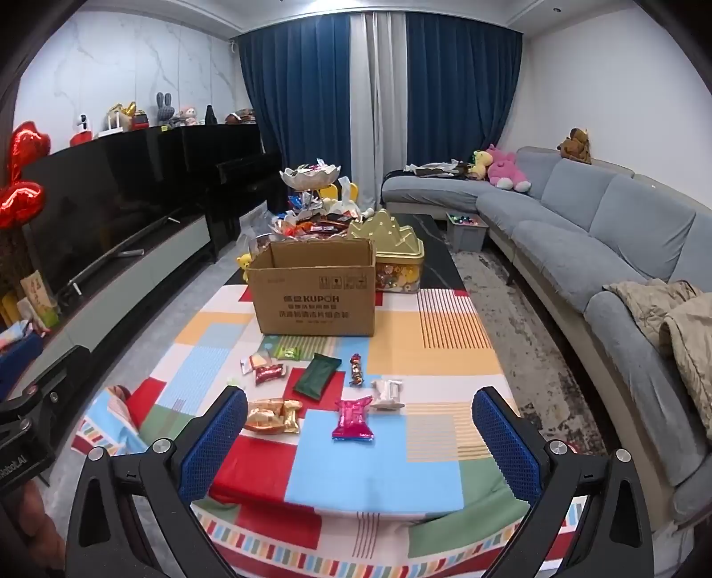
Between the spot at pixel (465, 347) and the spot at pixel (315, 138), the one that lies farther from the camera is the spot at pixel (315, 138).
By my estimate, the spot at pixel (362, 386) is 0.4 m from the camera.
Between the spot at pixel (273, 206) and the spot at pixel (462, 174), the one more in the foreground is the spot at pixel (462, 174).
The spot at pixel (465, 347) lies at a distance from the spot at pixel (269, 79) of about 3.2 m.
The spot at pixel (401, 167) sits 2.6 m from the camera.
The spot at pixel (269, 79) lies at roughly 2.1 m from the camera.
